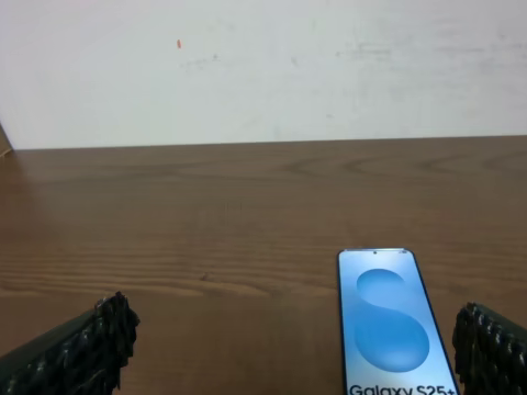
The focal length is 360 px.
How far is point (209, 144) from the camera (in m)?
0.623
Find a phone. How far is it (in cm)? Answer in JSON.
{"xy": [394, 356], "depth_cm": 25.5}
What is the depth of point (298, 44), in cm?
53.3
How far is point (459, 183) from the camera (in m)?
0.468
